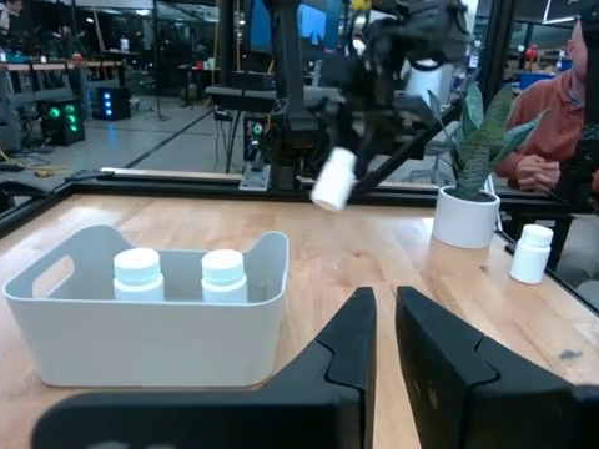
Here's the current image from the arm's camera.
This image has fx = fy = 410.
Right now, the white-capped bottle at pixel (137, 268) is 301 millimetres from the gripper tips.
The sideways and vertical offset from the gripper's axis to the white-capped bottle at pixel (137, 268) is 189 millimetres left and 95 millimetres down.
